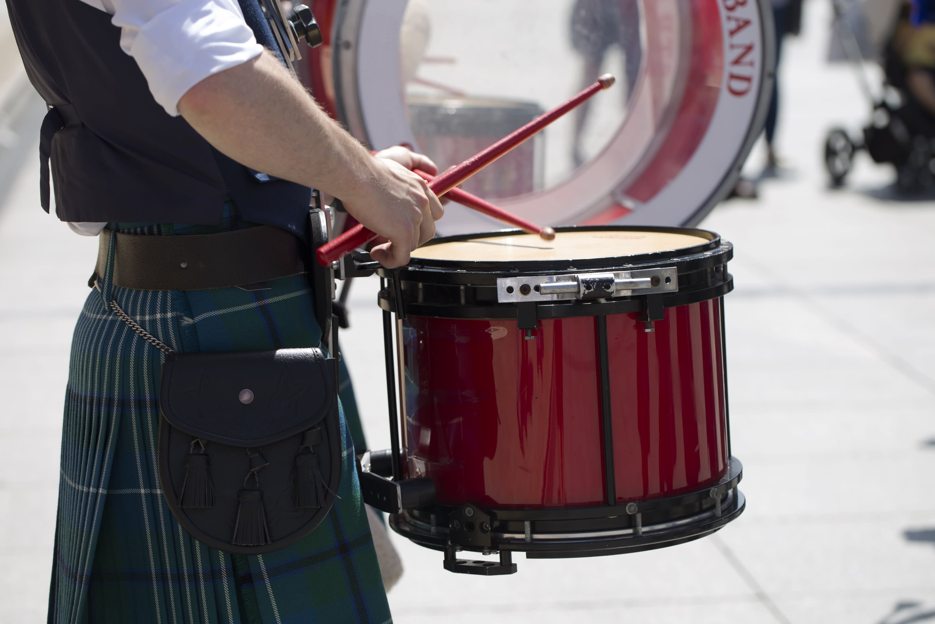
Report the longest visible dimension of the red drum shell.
about 1.1 feet

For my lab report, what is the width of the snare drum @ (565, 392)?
about 1.2 feet

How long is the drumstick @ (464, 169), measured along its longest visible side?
about 1.3 feet

